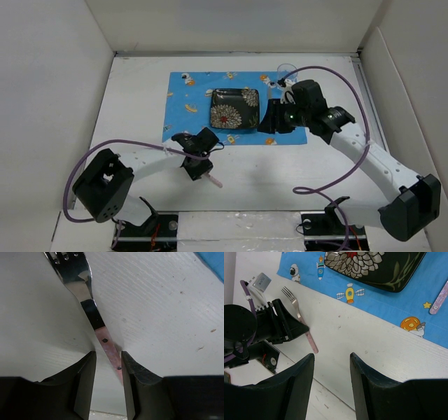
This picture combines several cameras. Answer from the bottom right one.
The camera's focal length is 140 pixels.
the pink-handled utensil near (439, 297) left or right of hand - right
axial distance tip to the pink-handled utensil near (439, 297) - 5 inches
